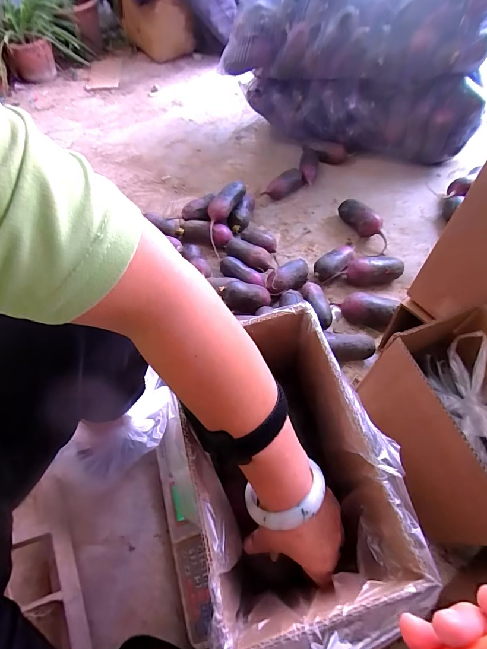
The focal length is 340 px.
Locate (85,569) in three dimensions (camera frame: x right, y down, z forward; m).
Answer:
(-0.247, 0.382, 0.530)

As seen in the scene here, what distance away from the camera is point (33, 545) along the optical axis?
1.739ft

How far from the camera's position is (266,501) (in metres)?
0.277

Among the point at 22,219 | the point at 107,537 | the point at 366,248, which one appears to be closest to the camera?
the point at 22,219

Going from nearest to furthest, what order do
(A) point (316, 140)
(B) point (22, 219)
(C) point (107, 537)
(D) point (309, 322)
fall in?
(B) point (22, 219), (D) point (309, 322), (C) point (107, 537), (A) point (316, 140)

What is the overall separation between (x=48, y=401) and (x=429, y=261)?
1.903 feet

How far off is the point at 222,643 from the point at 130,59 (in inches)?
91.13

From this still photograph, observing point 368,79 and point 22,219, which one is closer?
point 22,219

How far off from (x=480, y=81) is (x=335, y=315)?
774 mm

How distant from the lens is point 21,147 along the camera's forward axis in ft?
0.437

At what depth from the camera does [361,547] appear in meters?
0.288

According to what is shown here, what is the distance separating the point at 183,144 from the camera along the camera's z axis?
1151 mm

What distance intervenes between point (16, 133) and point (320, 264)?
2.363 ft

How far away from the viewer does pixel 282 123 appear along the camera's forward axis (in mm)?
1119

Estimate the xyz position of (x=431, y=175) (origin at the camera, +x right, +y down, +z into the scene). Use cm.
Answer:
(56.3, -44.8, 101.8)

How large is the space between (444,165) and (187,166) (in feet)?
2.608

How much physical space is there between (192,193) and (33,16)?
113.1 cm

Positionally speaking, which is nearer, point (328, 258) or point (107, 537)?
point (107, 537)

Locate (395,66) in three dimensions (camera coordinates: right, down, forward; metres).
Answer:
(0.391, -0.665, 0.875)

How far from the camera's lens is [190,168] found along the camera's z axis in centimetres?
111.0

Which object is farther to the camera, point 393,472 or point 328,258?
point 328,258

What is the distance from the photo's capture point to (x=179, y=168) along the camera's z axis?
112.0cm

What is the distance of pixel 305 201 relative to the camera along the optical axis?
983 millimetres
